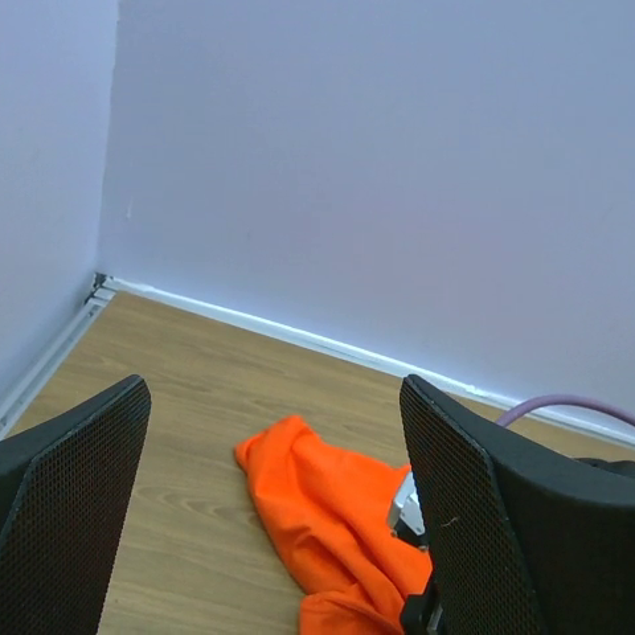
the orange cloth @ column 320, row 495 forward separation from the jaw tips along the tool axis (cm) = 11.3
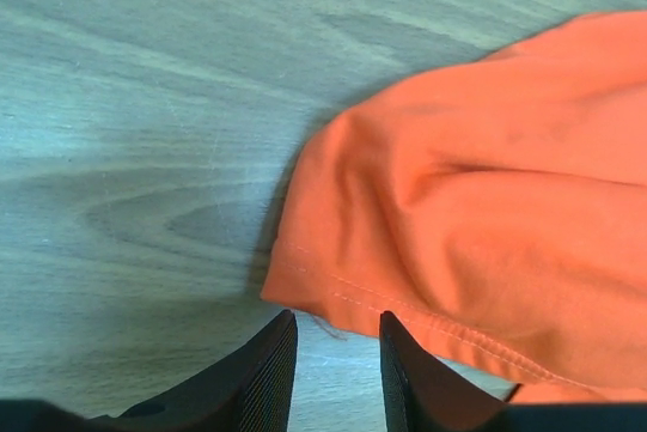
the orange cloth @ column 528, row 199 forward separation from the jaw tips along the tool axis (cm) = 5.0
